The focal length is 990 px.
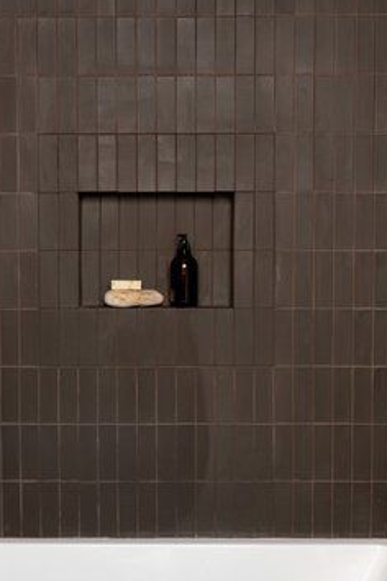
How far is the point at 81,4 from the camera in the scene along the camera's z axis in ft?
8.18

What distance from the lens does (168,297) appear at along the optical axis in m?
2.66

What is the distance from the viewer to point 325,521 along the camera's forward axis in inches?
103

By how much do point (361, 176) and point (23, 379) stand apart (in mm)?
1012

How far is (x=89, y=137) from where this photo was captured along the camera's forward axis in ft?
8.25

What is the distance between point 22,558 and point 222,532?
518mm

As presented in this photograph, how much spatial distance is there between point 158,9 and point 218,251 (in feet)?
2.13

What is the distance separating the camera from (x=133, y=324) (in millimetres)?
2540

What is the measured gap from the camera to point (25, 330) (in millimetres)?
2552

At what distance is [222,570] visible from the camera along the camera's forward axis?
100 inches

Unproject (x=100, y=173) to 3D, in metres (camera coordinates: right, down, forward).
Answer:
(-0.24, -0.30, 2.53)

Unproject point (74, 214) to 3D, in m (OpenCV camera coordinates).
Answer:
(-0.30, -0.20, 2.53)

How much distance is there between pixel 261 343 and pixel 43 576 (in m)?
0.81

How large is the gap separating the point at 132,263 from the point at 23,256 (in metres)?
0.29

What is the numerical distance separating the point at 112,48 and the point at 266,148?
0.47m

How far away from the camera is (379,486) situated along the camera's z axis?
2622 mm

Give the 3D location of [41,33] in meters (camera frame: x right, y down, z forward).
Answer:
(-0.38, -0.65, 2.50)

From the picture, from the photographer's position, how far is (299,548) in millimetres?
2555
